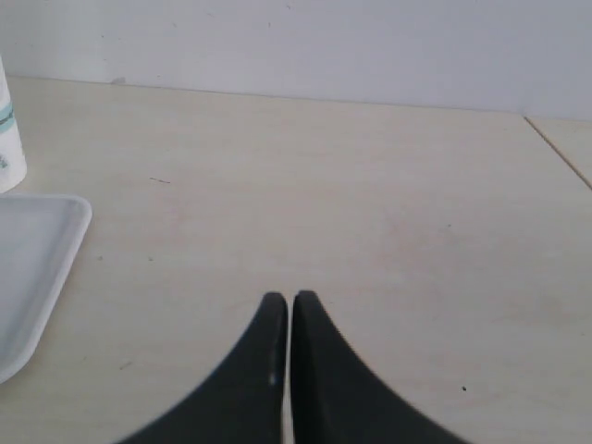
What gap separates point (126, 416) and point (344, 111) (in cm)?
49.8

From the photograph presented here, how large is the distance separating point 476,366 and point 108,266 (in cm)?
28.2

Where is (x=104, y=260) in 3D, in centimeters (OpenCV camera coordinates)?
(-15.3, 4.5, 36.9)

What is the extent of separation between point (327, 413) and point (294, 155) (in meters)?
0.48

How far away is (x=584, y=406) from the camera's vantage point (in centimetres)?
29.4

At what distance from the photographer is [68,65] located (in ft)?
2.16

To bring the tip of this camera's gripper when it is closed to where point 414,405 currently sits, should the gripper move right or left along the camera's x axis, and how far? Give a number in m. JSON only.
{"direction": "right", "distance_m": 0.075}

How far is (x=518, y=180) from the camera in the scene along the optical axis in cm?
52.9

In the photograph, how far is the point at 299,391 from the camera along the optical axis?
0.306 feet

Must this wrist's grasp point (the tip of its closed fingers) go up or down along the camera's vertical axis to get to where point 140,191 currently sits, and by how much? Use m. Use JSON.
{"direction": "up", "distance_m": 0.044}

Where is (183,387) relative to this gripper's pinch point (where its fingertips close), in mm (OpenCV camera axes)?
(-68, 81, 163)

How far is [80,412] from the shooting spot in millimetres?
265

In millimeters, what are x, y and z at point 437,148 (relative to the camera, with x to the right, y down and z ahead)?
(182, -71, 580)

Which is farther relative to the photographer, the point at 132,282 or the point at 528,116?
the point at 528,116

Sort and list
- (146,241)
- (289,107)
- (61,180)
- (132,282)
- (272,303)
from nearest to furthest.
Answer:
(272,303), (132,282), (146,241), (61,180), (289,107)

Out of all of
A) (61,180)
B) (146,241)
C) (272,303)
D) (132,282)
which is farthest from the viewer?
(61,180)

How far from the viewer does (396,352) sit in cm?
31.6

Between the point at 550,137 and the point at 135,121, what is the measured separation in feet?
1.83

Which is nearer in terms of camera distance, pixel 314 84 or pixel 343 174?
pixel 343 174

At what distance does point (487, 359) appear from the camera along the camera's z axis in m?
0.32

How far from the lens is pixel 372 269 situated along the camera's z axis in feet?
1.26

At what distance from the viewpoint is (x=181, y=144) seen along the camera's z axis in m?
0.54

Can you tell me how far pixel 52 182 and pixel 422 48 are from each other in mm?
490

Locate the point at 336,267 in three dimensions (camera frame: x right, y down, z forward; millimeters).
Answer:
(35, 54, 383)

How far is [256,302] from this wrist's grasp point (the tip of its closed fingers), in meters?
0.23

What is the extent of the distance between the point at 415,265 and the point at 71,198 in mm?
318
